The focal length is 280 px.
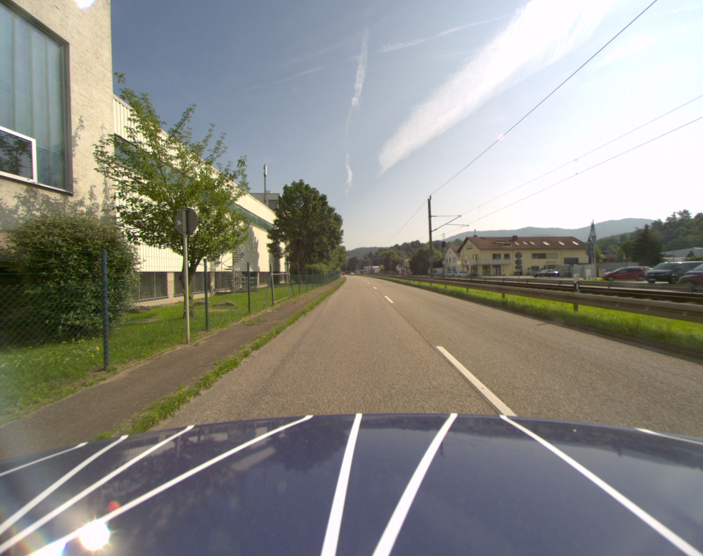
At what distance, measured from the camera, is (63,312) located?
580 cm

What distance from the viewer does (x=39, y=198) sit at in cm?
680

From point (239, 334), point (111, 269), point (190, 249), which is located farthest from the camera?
point (190, 249)

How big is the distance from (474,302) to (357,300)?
6.14 m

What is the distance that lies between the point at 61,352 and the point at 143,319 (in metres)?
5.36

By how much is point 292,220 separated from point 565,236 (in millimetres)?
74783

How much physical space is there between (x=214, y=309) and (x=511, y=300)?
13.2 m

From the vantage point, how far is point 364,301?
15.9m

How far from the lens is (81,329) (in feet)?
19.6

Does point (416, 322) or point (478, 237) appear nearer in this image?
point (416, 322)

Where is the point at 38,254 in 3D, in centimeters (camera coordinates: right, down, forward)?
(-594, -44, 551)

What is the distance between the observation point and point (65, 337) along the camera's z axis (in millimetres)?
5956

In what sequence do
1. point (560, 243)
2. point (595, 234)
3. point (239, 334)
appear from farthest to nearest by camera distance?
point (560, 243) > point (595, 234) > point (239, 334)

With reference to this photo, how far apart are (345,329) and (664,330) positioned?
7.67m

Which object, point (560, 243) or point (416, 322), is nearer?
point (416, 322)

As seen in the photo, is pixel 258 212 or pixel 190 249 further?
pixel 258 212

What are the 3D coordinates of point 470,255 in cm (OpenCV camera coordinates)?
(3008, -558, 6935)

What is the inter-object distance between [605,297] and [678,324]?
26.9 feet

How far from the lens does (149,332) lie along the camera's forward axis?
7.66 metres

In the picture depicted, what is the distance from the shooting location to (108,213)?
747 cm

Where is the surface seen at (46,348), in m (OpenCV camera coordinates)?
(-6.34, 1.47, 6.07)

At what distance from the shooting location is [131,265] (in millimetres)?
6630

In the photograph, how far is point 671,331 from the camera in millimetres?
6128
